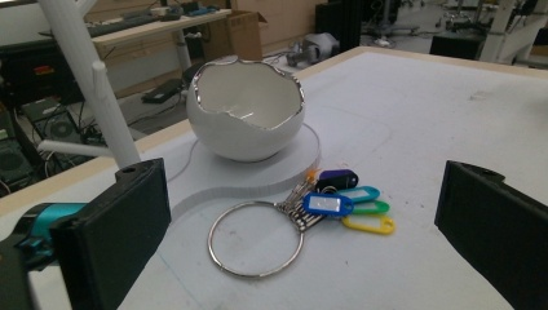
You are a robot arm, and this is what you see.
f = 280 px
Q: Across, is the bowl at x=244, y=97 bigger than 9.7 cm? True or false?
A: true
